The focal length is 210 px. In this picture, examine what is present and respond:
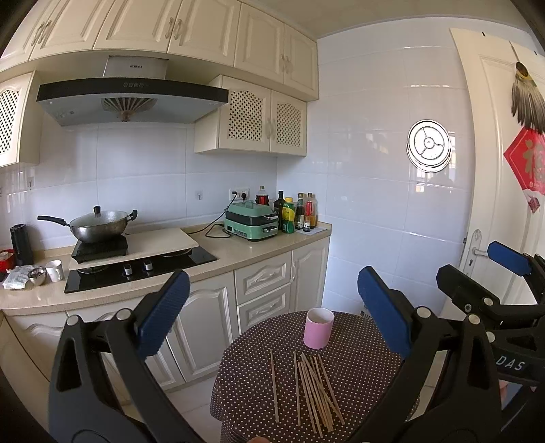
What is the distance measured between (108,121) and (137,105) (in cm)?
30.6

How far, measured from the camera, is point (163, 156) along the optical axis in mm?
1148

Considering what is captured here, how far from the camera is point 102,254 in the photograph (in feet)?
2.130

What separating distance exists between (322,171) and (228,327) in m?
1.191

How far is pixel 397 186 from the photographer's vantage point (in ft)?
3.591

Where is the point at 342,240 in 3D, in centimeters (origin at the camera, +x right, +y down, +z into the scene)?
(48.4, 21.1, 141.6)

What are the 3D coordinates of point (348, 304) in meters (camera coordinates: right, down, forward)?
(0.570, 0.706, 1.410)

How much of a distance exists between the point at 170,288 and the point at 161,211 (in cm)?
127.9

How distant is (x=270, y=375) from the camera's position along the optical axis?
0.424 meters

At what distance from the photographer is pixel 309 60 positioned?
126.8 centimetres

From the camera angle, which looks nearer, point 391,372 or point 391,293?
point 391,293

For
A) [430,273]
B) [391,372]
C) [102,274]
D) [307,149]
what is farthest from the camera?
[307,149]

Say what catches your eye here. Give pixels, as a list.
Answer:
- sticks (308, 392)

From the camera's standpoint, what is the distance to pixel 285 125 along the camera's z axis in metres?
1.374

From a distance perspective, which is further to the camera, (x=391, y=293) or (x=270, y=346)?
(x=270, y=346)

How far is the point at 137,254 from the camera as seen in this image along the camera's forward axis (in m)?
0.752

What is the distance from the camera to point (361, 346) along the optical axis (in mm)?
505

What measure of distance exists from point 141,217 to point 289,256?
934 millimetres
